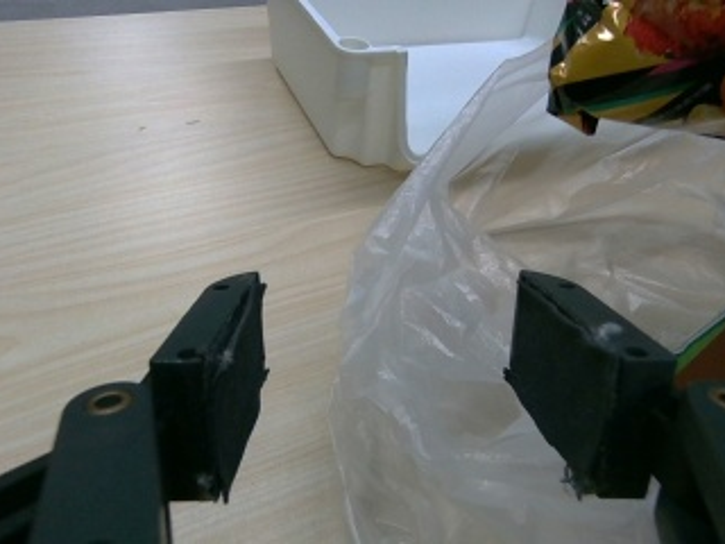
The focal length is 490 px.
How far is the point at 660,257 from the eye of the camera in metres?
0.27

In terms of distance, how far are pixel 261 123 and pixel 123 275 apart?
157 mm

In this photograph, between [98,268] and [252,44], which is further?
[252,44]

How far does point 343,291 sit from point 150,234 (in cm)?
10.5

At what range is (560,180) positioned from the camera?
28.6cm

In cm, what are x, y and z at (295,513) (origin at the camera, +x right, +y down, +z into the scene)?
(-2.3, 8.2, 16.6)

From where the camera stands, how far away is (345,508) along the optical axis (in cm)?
17.0

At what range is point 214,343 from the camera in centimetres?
7.4

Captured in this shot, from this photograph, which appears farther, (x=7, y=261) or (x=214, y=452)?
(x=7, y=261)

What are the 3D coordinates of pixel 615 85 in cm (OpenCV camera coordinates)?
(6.5, -4.8, 12.7)

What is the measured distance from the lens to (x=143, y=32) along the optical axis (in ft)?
1.38

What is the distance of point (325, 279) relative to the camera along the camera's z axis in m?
0.24

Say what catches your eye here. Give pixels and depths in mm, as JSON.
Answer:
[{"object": "plastic bag", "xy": [504, 248], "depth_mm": 263}]

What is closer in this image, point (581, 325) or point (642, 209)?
point (581, 325)

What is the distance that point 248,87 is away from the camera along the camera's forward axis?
37.2cm

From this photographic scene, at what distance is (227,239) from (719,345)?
21.0 cm

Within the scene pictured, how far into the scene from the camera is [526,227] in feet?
0.89

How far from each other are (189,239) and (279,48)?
0.18 m
